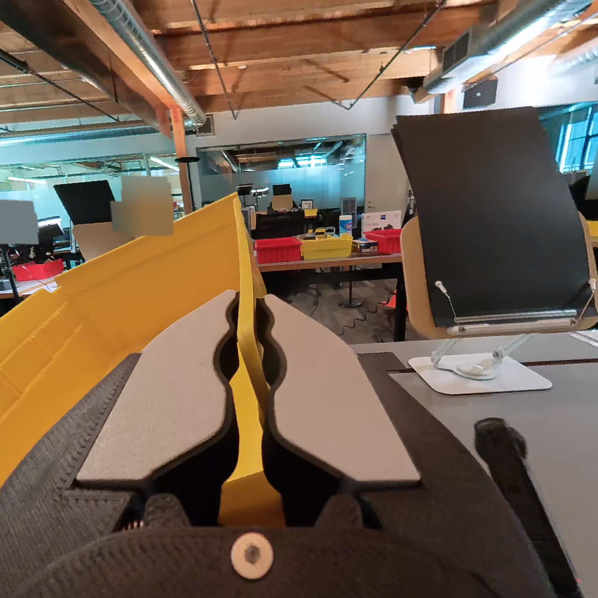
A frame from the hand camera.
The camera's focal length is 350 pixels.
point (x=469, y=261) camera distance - 682 millimetres.
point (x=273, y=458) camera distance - 72 millimetres.
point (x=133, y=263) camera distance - 333 millimetres.
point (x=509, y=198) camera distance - 724 millimetres.
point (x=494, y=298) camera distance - 670 millimetres.
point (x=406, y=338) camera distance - 2888 millimetres.
